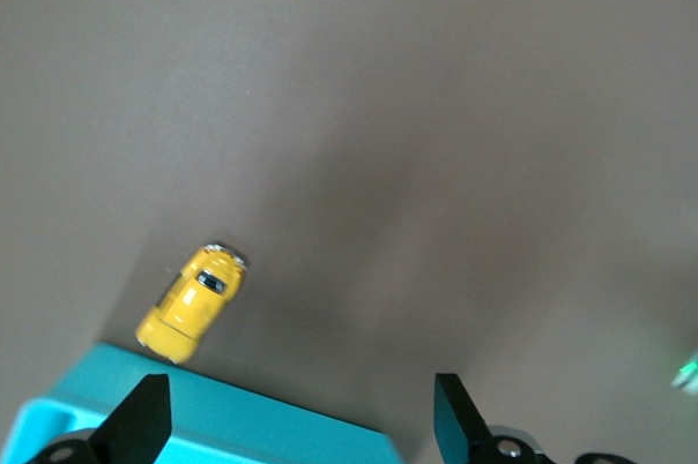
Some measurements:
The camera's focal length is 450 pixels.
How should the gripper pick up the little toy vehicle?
Gently, by its two long sides

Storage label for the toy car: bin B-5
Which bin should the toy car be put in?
The toy car should go in bin B-5.

How far ahead of your fingertips is the car @ (192,302), counting only the way the gripper faces? In cm, please. Format: JSON
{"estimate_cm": 19.8}

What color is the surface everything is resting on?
Grayish brown

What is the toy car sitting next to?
It is sitting next to a blue plastic container.

For alignment with the car @ (192,302), is a left correction of the hand required? Format: JSON
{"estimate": true}

